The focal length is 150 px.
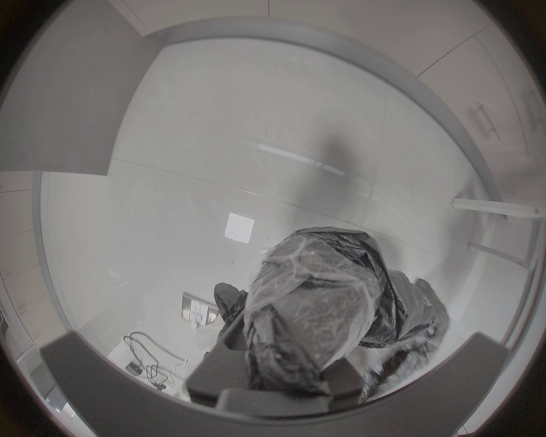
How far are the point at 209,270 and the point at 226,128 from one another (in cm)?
35.4

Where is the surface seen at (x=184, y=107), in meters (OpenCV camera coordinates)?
(-0.236, -0.297, 0.296)

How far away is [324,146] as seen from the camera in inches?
12.23

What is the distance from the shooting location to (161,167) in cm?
31.6

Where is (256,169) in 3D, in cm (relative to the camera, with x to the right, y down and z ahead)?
(-3.6, -11.0, 31.9)

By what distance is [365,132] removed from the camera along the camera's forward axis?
0.993 ft

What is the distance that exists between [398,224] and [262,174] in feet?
1.29

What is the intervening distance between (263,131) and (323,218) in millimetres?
245

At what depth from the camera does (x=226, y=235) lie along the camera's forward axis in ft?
1.10

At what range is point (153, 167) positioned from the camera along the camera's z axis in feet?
1.03

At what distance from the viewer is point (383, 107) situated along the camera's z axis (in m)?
0.29

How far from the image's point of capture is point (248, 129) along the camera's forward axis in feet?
1.01

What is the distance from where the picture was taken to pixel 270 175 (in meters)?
0.32

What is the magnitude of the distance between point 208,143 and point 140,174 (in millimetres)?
224

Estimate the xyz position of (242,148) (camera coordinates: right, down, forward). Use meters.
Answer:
(-0.070, -0.160, 0.312)

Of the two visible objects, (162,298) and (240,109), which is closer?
(240,109)

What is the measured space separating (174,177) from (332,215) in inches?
15.65

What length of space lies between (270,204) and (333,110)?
285 mm

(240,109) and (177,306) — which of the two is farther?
(177,306)

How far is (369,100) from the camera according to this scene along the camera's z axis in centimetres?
28.9
